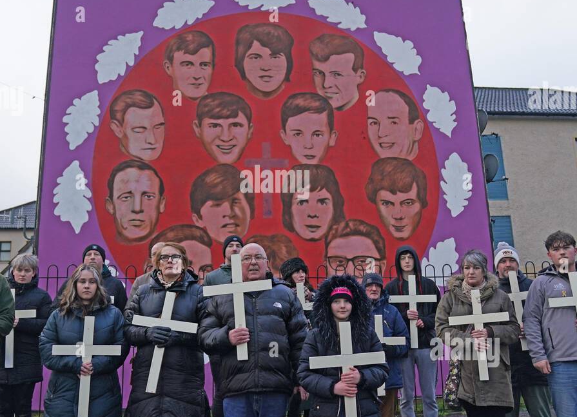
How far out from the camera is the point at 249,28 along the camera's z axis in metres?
11.4

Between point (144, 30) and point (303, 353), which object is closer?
point (303, 353)

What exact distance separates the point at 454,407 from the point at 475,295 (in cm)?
106

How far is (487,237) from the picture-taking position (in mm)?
11053

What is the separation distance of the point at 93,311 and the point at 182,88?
272 inches

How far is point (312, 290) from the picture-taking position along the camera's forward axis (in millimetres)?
7182

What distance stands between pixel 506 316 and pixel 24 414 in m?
4.96

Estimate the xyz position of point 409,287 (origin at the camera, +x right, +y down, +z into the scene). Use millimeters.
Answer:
(1439, 941, 6618)

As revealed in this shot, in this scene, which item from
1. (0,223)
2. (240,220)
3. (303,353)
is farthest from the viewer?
(0,223)

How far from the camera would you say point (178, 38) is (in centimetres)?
1110

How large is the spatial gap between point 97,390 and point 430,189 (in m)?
8.09

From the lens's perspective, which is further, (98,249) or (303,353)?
(98,249)

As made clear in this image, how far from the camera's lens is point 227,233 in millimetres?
10299

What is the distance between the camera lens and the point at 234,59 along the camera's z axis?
36.6 ft

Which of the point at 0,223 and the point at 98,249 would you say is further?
the point at 0,223

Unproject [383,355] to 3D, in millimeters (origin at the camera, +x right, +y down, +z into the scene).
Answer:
(740, 1143, 4293)

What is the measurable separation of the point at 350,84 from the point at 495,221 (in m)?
15.9

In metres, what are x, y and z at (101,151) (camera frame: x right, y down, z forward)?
(-3.55, -1.09, 10.37)

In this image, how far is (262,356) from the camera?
451 cm

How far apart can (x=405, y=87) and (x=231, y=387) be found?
8.59m

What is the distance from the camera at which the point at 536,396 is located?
559 cm

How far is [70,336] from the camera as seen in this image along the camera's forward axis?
468 centimetres

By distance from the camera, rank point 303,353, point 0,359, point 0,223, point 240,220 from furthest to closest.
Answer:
point 0,223 → point 240,220 → point 0,359 → point 303,353
